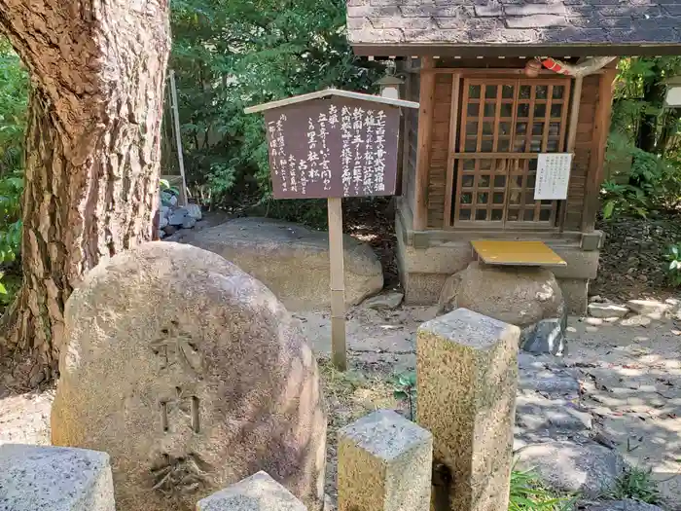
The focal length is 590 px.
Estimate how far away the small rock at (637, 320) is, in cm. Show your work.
Endpoints: (621, 320), (651, 321)
Real size ≈ 34.1 cm
Size in pixels = √((651 − 621)² + (321 − 320)²) = 30 px
Depth = focal length × real size ÷ size in pixels = 590 × 34.1 ÷ 30 = 670.6 cm
